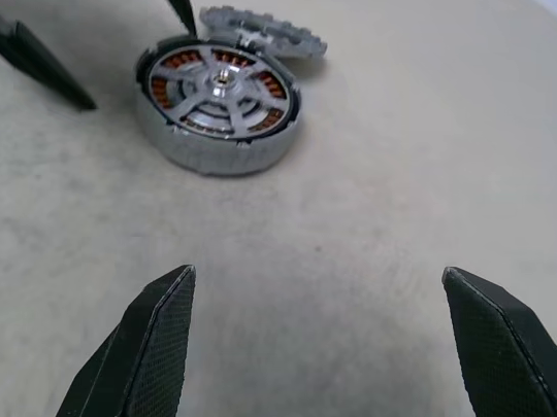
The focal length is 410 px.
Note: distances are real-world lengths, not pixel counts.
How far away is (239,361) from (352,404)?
0.045 meters

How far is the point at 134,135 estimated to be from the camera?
21.7 centimetres

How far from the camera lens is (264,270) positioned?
0.182 m

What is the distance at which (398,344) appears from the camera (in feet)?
0.569

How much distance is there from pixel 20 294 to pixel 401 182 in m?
0.200

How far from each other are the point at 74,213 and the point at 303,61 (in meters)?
0.193

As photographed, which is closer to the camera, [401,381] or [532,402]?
[532,402]

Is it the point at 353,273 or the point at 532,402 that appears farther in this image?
the point at 353,273

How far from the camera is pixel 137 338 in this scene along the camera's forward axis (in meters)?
0.073

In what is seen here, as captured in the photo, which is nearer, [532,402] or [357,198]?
[532,402]

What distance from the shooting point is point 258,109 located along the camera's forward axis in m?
0.222

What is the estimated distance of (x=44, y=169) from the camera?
18.8 centimetres

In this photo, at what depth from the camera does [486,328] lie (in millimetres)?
82

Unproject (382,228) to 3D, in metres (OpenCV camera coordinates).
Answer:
(0.055, 0.010, 0.217)

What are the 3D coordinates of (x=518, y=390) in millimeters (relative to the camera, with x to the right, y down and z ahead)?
(41, 32, 70)

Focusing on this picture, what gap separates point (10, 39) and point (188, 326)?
0.168m

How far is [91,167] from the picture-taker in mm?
196

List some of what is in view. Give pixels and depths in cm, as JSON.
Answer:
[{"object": "lid", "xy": [263, 24], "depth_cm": 28.3}]
